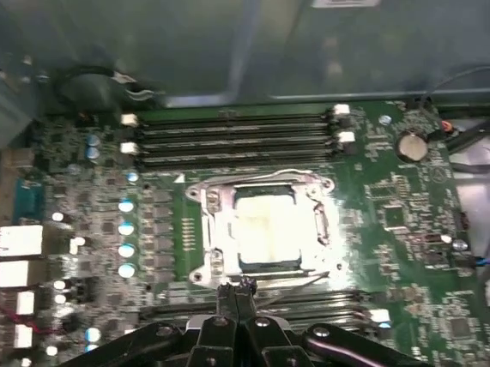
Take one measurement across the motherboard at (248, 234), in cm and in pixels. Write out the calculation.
True size ≈ 30.7 cm
Endpoints: (1, 234), (467, 234)
Size in pixels = 467 − 1 = 466 px
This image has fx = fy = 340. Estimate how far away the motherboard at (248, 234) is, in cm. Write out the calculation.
Distance from the camera = focal length × true size ÷ size in pixels = 340 × 30.7 ÷ 466 = 22.4 cm
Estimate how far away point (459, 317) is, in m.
0.23
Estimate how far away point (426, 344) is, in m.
0.22
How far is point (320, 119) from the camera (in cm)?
25.1
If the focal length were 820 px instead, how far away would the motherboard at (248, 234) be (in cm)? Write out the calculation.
Distance from the camera = focal length × true size ÷ size in pixels = 820 × 30.7 ÷ 466 = 54.0 cm
